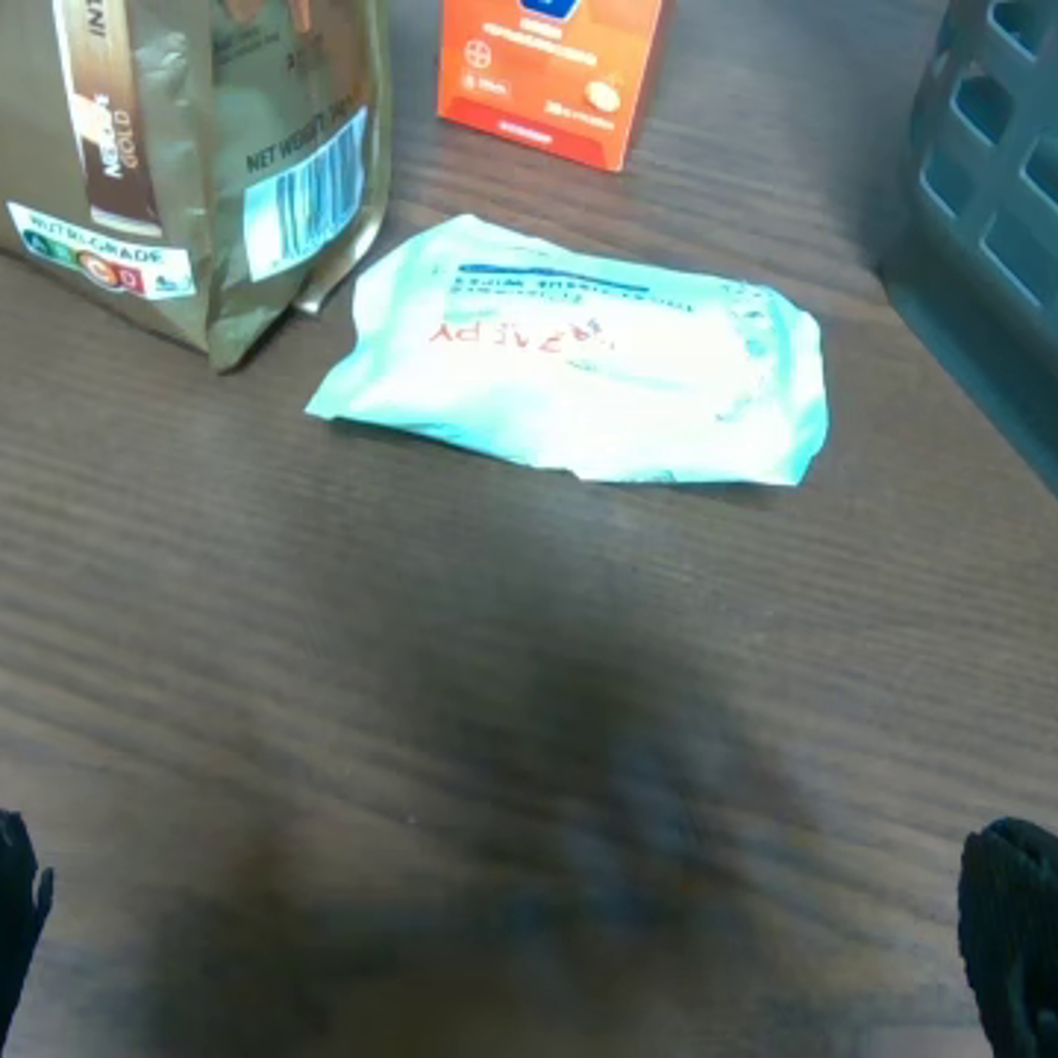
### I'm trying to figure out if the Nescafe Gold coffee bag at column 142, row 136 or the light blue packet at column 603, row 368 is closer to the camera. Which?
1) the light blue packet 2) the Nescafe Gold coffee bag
2) the Nescafe Gold coffee bag

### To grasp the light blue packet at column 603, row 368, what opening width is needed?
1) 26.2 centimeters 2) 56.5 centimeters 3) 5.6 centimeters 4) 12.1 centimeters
3) 5.6 centimeters

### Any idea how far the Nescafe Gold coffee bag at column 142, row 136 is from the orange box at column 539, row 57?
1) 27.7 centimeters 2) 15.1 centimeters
2) 15.1 centimeters

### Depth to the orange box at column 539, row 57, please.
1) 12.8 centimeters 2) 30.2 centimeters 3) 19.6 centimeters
2) 30.2 centimeters

